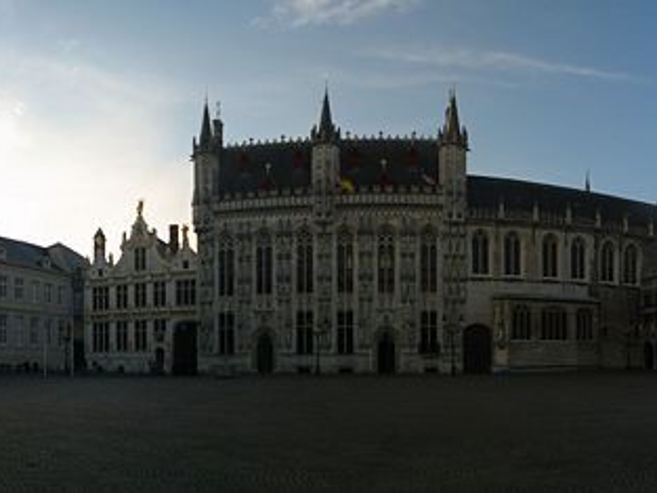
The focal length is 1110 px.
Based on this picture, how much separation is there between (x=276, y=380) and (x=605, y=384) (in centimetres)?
1937

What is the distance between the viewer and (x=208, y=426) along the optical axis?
1081 inches

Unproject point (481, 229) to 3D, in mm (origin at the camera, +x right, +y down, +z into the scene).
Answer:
(10969, -1206, 79071)

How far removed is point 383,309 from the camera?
7728cm

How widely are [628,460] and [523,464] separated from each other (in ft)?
6.22

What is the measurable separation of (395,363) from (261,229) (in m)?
13.6

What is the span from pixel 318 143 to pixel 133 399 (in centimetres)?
4092

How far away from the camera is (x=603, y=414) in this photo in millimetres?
30405

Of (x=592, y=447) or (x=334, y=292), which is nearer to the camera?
(x=592, y=447)

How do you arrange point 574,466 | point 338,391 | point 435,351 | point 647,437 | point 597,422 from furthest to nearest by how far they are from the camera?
1. point 435,351
2. point 338,391
3. point 597,422
4. point 647,437
5. point 574,466

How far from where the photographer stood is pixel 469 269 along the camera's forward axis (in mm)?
77999

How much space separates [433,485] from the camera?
1614 cm

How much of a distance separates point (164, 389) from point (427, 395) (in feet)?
47.3

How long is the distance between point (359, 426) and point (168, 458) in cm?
736

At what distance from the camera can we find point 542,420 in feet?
92.8

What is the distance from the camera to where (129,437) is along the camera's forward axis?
24.9m

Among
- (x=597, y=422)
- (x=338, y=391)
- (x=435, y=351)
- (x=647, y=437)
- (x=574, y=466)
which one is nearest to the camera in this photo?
(x=574, y=466)

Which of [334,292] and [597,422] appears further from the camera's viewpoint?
[334,292]

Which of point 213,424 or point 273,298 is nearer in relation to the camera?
point 213,424

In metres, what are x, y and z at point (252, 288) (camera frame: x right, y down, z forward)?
(-5.25, 2.98, 80.30)

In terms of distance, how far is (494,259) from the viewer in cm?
7878

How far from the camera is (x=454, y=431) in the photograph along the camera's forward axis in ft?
82.9

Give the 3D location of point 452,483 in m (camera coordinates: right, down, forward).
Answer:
(1.83, 3.50, 16.35)
